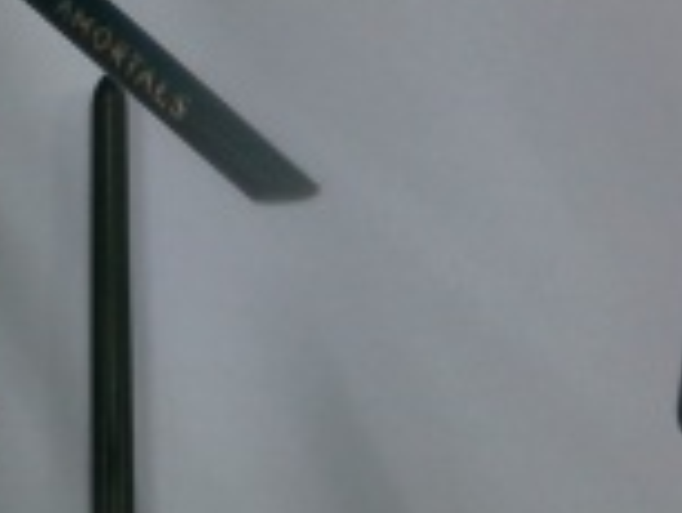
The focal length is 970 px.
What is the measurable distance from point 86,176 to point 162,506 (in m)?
0.068

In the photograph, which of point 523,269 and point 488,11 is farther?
point 488,11

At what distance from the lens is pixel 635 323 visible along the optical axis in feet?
0.640

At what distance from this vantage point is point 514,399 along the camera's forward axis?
18.7 cm

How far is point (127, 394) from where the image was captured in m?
0.176

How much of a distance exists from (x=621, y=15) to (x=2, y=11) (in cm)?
13.8

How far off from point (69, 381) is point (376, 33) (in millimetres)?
100

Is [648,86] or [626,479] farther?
[648,86]

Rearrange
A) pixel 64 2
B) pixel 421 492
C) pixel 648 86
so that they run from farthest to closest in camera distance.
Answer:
pixel 648 86, pixel 421 492, pixel 64 2

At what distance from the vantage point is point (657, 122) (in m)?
0.213

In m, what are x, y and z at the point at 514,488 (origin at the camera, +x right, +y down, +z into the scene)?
(0.031, 0.042, 0.181)

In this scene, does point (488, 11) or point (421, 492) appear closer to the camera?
point (421, 492)

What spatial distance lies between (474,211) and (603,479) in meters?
0.056

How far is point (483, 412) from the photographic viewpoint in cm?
18.5

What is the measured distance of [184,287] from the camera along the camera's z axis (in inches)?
7.42

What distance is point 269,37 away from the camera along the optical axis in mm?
211

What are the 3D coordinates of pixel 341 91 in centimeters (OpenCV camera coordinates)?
(0.0, -3.6, 20.8)

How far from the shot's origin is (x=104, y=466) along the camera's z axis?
0.557 ft

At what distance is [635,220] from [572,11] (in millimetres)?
51

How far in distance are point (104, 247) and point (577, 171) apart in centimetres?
9.8

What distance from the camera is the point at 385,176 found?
0.202 m

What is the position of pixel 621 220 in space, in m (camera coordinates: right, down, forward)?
(0.056, -0.007, 0.203)

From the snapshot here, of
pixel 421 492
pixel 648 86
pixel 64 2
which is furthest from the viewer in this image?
pixel 648 86
